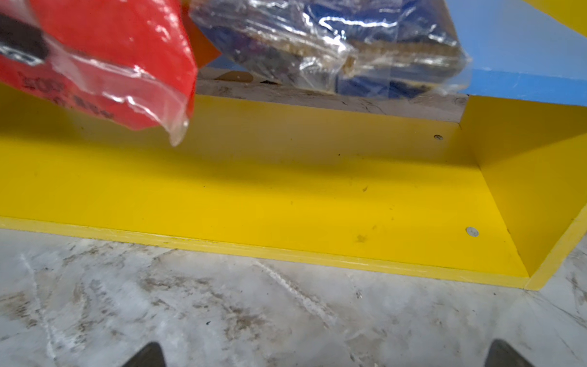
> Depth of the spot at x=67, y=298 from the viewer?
By my estimate, the spot at x=67, y=298 is 22.0 centimetres from the camera.
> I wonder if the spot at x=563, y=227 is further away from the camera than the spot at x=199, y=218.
no
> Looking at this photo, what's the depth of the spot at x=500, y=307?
Seen from the camera, the spot at x=500, y=307 lies at a depth of 20.8 centimetres.
